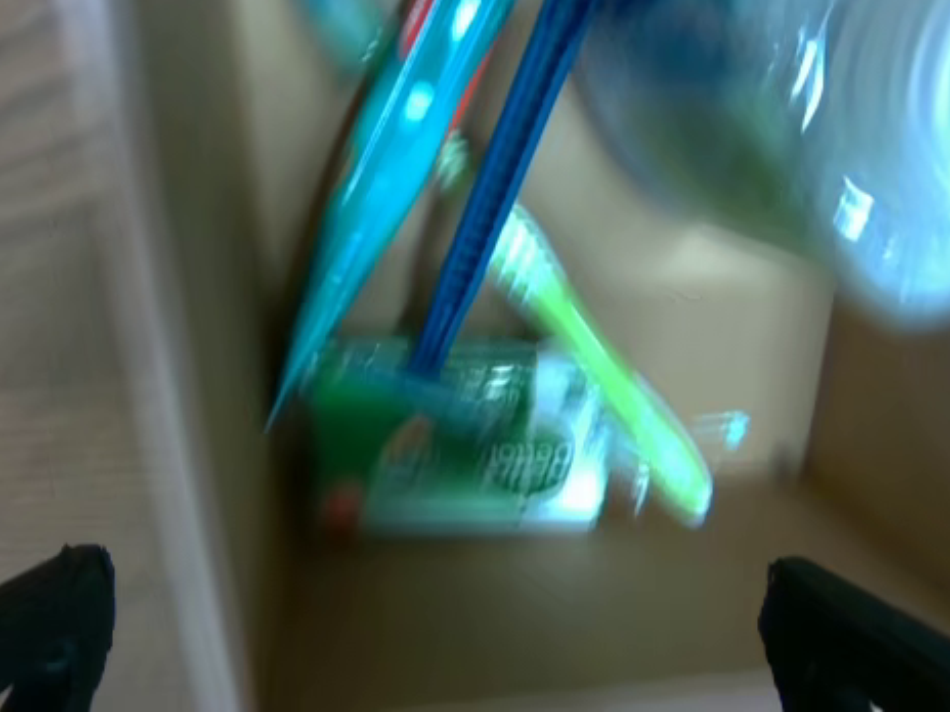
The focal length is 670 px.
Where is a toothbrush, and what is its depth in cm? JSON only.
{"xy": [433, 66], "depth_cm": 16.2}
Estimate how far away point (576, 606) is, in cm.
18.2
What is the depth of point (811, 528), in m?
0.211
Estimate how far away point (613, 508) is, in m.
0.225
